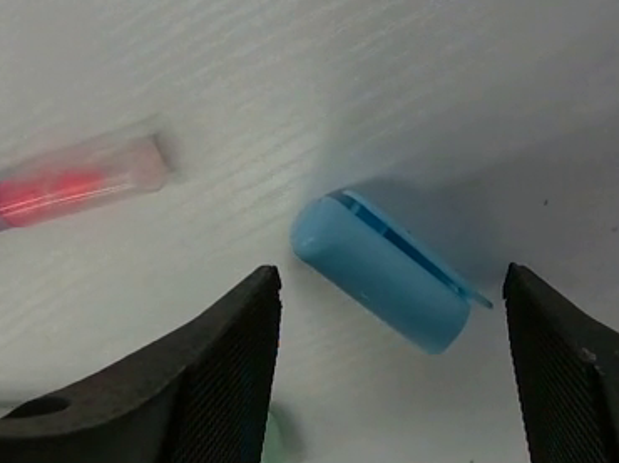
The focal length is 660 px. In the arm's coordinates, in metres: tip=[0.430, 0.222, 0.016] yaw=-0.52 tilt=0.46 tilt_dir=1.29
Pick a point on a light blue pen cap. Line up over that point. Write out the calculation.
Light blue pen cap: at (343, 236)
Where the gripper would land: (389, 286)
Gap right in the image ≈ -0.009 m
Gap up in the image ≈ 0.016 m
Image right, in the arm's axes = (cos(yaw), sin(yaw)) = (cos(-0.52), sin(-0.52)) = (0.868, -0.497)
Image up, in the arm's axes = (-sin(yaw), cos(yaw)) = (0.497, 0.868)
Move = gap right × image right + gap up × image up = -0.009 × (0.868, -0.497) + 0.016 × (0.497, 0.868) = (0.000, 0.018) m
Goal = tip + move = (0.430, 0.222) + (0.000, 0.018) = (0.430, 0.240) m
Distance to move = √(0.000² + 0.018²) = 0.018 m
Lined up already (within 0.02 m)? 0.018 < 0.02, so yes
